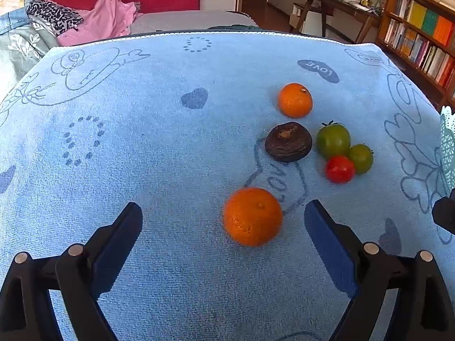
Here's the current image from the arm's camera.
**Quick check: the dark brown wrinkled fruit @ [288, 143] wider than 0.028 meters?**
yes

**What's the length of the vector from the red tomato @ [340, 169] to the dark brown wrinkled fruit @ [288, 143]? Measure in m.**
Roughly 0.052 meters in a straight line.

**How far does the blue towel @ [154, 157] sit from the smaller green tomato @ [360, 158]? Measure in m.**
0.189 meters or so.

